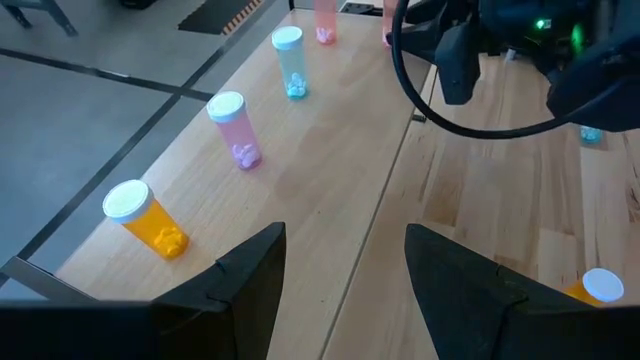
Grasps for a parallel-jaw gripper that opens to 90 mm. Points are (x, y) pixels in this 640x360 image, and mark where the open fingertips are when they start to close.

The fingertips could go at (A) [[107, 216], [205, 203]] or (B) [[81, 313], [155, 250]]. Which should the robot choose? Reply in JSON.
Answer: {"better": "A", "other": "finger_hits_object"}

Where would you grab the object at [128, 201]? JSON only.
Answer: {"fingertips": [[120, 252], [182, 197]]}

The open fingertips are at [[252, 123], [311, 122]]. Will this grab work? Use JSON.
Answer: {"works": false, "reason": "finger_hits_object"}

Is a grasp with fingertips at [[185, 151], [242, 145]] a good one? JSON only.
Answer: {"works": false, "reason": "finger_hits_object"}

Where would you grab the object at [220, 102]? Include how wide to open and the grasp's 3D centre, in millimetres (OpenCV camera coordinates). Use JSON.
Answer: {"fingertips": [[213, 133], [261, 135]], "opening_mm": 40, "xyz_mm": [-65, -37, 248]}

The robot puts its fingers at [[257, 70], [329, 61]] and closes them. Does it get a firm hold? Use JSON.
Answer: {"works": true}

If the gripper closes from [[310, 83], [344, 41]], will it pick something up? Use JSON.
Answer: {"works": false, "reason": "slips"}

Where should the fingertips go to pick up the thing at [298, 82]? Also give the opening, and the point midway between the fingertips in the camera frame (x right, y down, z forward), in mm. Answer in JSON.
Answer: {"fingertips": [[273, 87], [310, 44]], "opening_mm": 69, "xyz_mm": [-27, -108, 297]}

